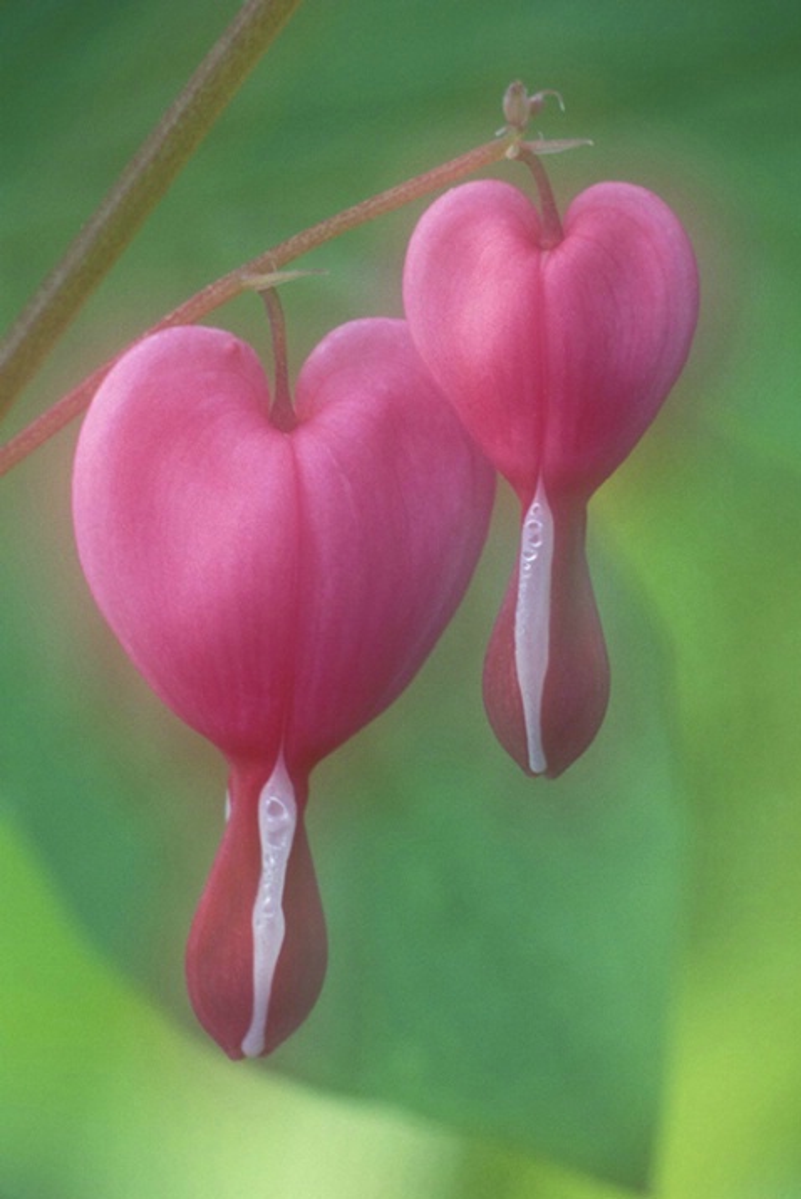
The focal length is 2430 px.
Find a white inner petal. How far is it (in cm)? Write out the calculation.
Position in the image: (268, 896)
Edges: (255, 1057), (282, 755)
Apparent size = √((282 − 255)² + (1057 − 755)²) = 303 px
True size ≈ 1.4 cm
Distance = focal length × true size ÷ apparent size = 2430 × 1.4 ÷ 303 = 11.2 cm
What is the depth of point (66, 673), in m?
0.118
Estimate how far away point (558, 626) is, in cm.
11.3
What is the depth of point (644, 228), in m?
0.113
